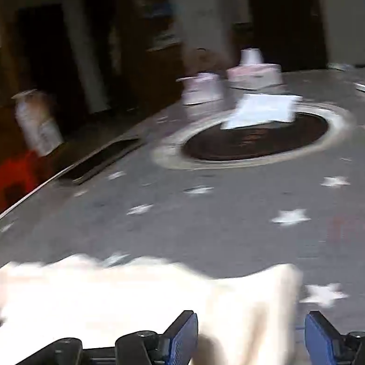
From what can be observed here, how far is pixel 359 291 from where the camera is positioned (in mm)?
184

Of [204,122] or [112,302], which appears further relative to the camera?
[204,122]

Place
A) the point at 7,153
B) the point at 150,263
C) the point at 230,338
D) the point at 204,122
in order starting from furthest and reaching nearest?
the point at 7,153, the point at 204,122, the point at 150,263, the point at 230,338

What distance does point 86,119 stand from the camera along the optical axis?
4.94 m

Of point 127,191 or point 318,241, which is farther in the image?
point 127,191

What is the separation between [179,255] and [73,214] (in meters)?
0.20

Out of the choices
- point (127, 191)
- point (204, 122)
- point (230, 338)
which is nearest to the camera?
point (230, 338)

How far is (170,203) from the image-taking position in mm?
369

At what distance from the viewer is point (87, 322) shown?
7.88 inches

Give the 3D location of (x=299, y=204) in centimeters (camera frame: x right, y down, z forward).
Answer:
(10.3, 1.9, 29.6)

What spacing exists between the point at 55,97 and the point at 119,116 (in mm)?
980

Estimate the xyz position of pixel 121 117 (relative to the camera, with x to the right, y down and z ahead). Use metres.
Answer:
(-0.846, -0.900, 4.674)

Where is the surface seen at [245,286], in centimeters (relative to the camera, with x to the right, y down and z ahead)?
(3.7, 6.3, 20.3)

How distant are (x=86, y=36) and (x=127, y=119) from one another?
1498 millimetres

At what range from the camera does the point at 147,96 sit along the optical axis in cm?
396.7

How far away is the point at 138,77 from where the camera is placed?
389.2cm

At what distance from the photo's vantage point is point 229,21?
4.14 m

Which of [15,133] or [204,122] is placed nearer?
[204,122]

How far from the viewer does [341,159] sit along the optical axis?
359 millimetres

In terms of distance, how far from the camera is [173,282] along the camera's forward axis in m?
0.22

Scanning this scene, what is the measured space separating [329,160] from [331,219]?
0.408 feet

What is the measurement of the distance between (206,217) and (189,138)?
29.6 centimetres

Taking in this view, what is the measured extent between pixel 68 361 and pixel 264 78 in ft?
2.79
